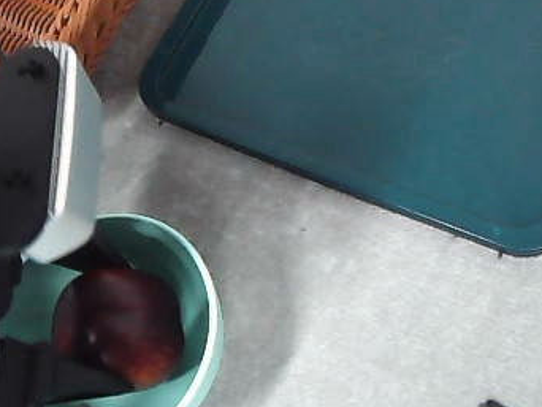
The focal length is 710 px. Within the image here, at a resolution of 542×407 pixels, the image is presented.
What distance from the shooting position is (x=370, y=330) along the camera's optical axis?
0.354 metres

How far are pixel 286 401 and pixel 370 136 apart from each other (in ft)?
0.494

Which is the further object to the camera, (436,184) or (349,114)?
(349,114)

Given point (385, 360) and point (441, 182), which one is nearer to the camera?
point (385, 360)

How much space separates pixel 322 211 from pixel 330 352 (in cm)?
7.8

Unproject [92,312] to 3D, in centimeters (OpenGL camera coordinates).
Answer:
(-8.1, -5.0, -32.3)

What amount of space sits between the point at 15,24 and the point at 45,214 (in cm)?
31.3

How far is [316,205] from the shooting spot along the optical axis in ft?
1.282

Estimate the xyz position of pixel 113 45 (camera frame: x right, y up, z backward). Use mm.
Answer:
(-102, 102, -475)

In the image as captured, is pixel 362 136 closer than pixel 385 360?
No

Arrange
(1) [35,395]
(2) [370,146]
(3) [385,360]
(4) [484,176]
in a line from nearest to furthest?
(1) [35,395], (3) [385,360], (4) [484,176], (2) [370,146]

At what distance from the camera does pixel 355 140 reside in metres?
0.397

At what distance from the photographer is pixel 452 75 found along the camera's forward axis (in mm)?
398

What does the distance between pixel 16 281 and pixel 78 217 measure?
0.236ft

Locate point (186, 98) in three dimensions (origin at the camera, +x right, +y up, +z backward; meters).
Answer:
(-0.051, 0.063, -0.439)

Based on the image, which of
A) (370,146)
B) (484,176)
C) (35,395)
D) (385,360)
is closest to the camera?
(35,395)

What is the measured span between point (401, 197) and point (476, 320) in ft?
0.244

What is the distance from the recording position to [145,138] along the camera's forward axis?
1.439 ft

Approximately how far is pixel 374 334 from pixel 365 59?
16.2 cm

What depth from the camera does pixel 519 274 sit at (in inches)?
13.66

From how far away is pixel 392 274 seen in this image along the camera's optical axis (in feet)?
1.193

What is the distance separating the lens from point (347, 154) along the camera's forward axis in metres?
0.395

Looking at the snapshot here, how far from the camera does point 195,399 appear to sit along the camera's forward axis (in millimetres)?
312
